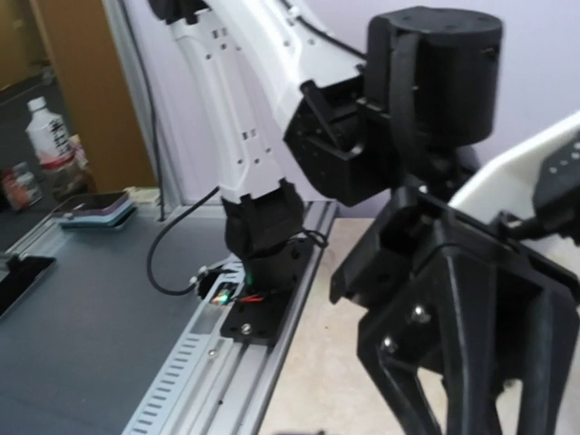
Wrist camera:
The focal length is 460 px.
Q: please estimate depth for point (251, 31)
Use m.
A: 0.316
Q: please estimate depth for point (352, 397)
Use m.
A: 0.428
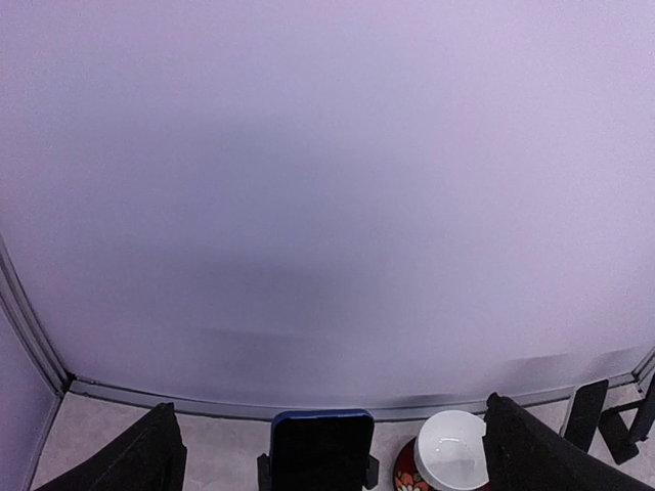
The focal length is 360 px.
Q: please estimate depth for point (96, 338)
Use m.
A: 0.422
Q: please estimate depth for point (48, 152)
Use m.
A: 0.278
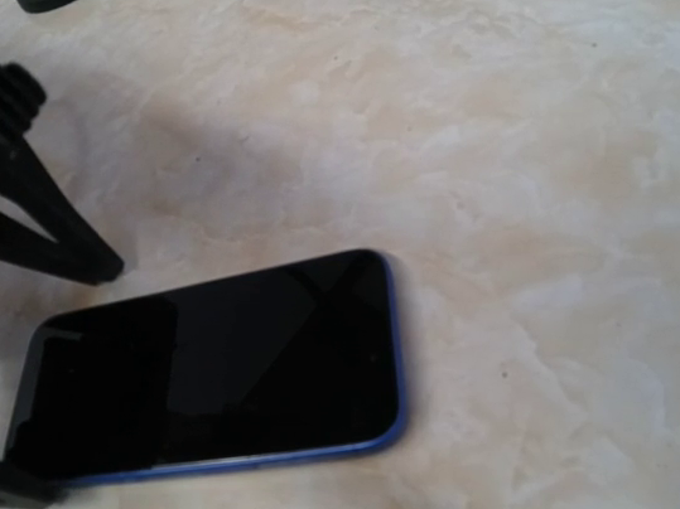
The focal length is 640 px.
Q: please estimate depth for point (331, 100)
Use m.
A: 0.285
Q: please estimate depth for point (18, 434)
Use m.
A: 0.215
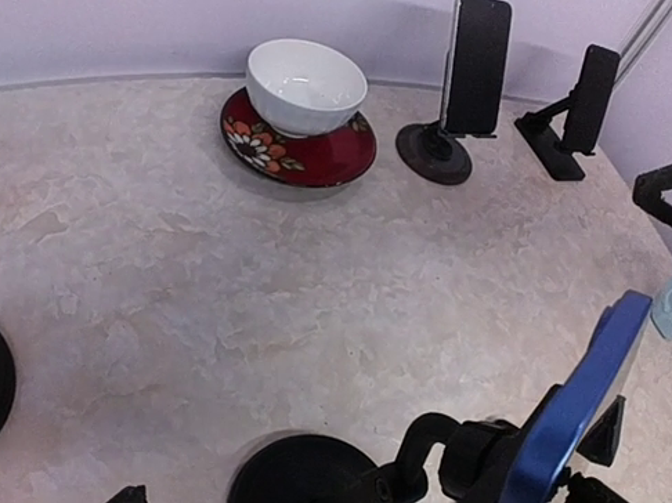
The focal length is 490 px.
Q: please estimate depth for point (162, 83)
Use m.
A: 0.489
Q: please estimate depth for point (595, 502)
Use m.
A: 0.078
